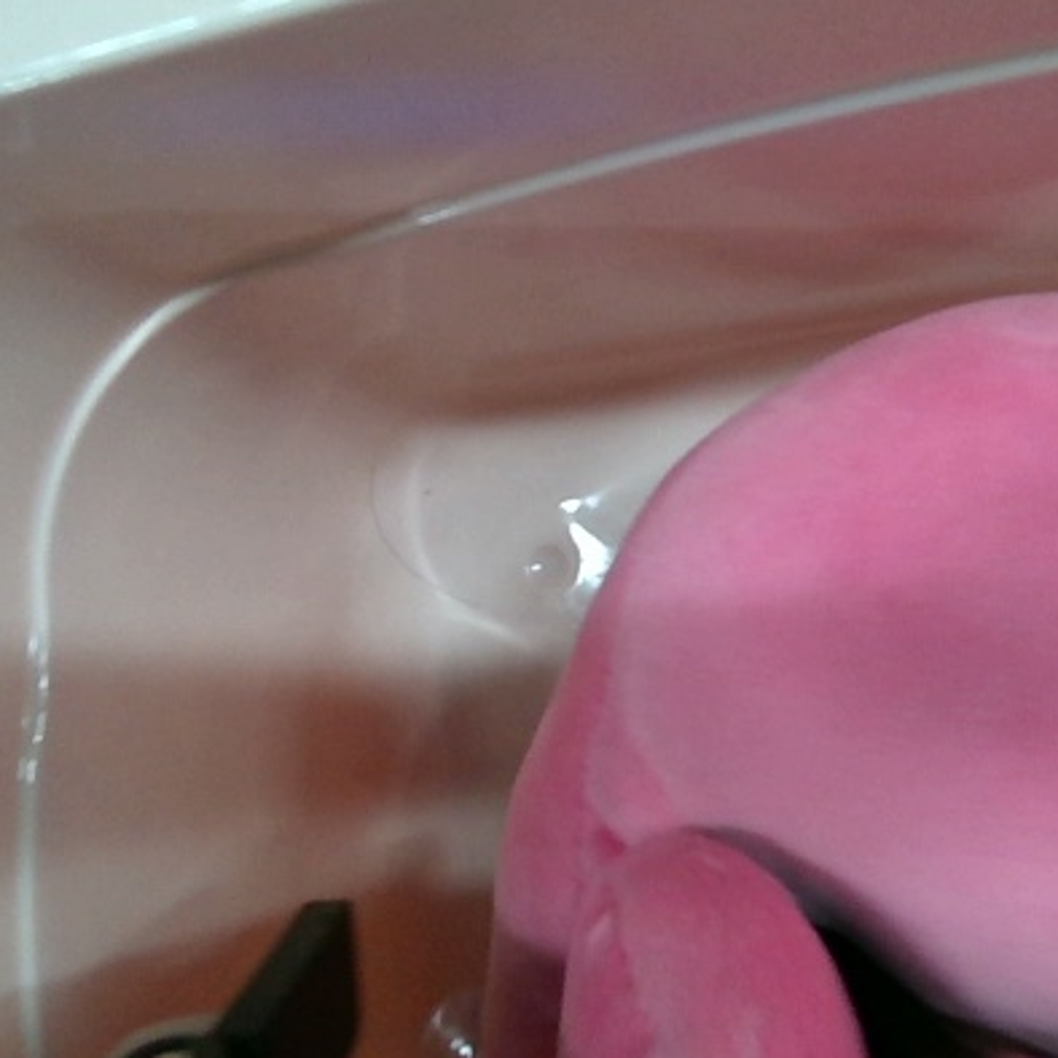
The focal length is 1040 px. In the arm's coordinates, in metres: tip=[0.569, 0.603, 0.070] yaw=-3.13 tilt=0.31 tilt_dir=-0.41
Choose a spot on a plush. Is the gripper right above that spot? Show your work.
Plush: pixel (1053, 648)
Where the gripper would land: (582, 938)
Error right in the image ≈ 0.068 m
Error up in the image ≈ 0.049 m
Image right, in the arm's axes = (cos(yaw), sin(yaw)) = (cos(-3.13), sin(-3.13)) = (-1.000, -0.012)
Image up, in the arm's axes = (-sin(yaw), cos(yaw)) = (0.012, -1.000)
Move = error right × image right + error up × image up = 0.068 × (-1.000, -0.012) + 0.049 × (0.012, -1.000) = (-0.067, -0.050) m
New position = tip + move = (0.569, 0.603) + (-0.067, -0.050) = (0.502, 0.553) m
Length of the move = √((-0.067)² + (-0.050)²) = 0.084 m
Lined up (within 0.02 m)? 0.084 ≥ 0.02, so no
